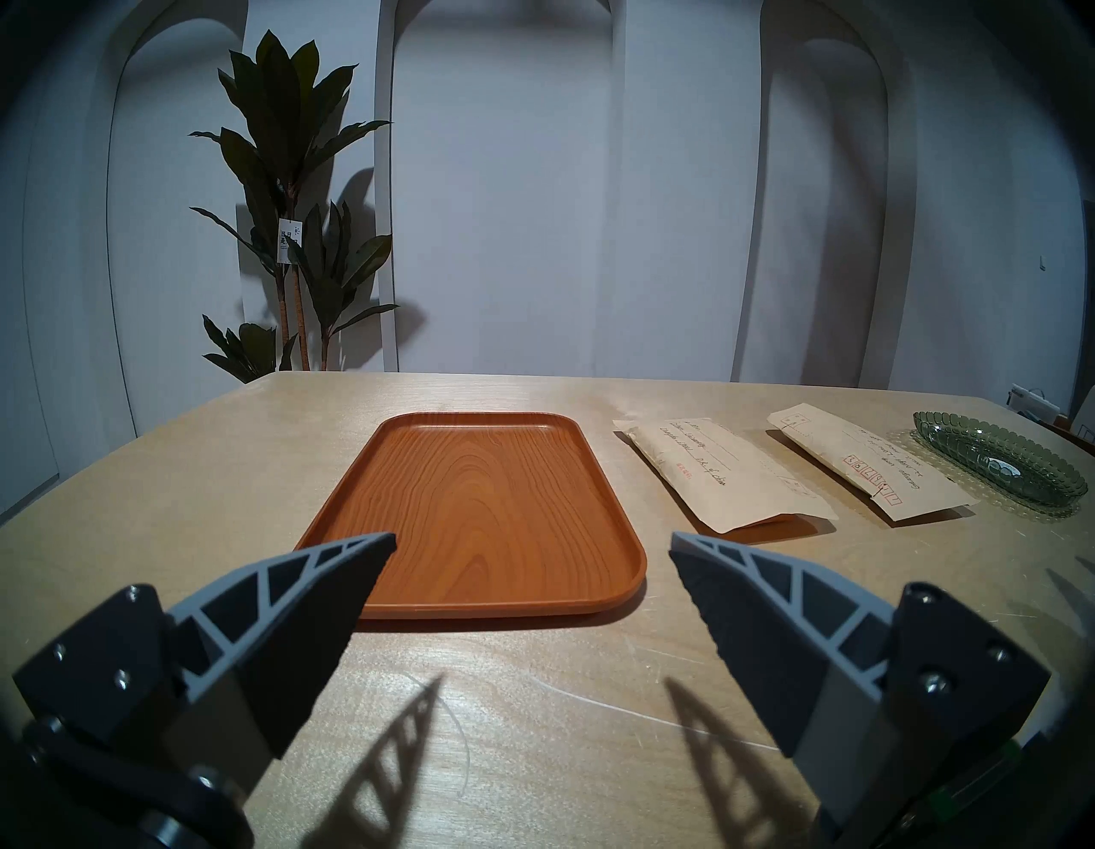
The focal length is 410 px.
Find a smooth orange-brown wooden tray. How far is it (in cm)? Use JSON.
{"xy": [499, 505], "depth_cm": 25.4}
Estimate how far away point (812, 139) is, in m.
1.51
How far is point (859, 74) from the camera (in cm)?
141.7
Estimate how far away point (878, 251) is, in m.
1.69
